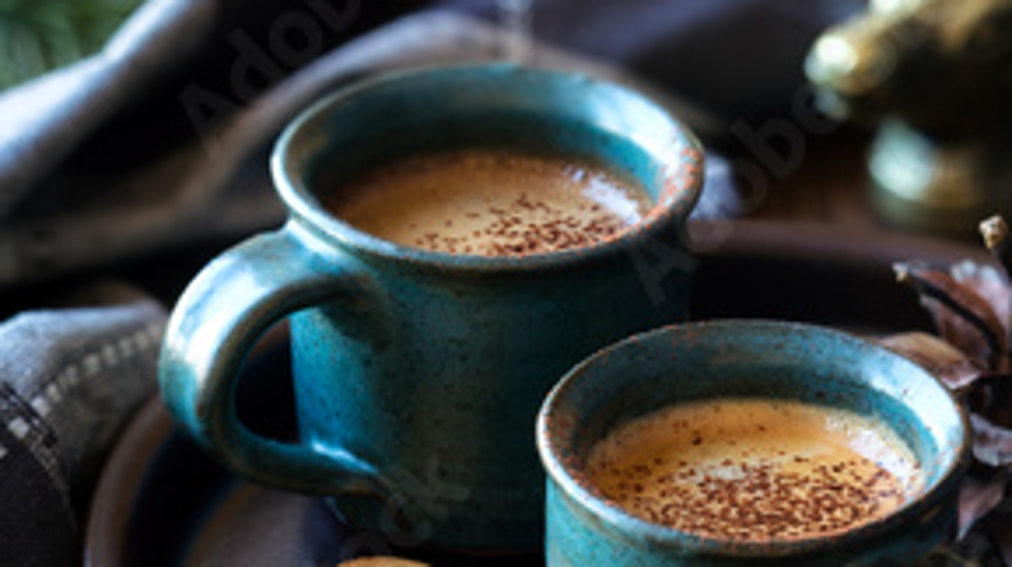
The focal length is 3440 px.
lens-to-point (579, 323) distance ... 0.671 meters.
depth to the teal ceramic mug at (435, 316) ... 0.666 meters.
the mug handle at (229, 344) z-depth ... 0.658 meters.
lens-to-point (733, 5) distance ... 0.889 meters.
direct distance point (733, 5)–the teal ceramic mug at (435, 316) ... 0.248 meters.
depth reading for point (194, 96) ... 0.825 meters.
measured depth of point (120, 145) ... 0.813 meters.
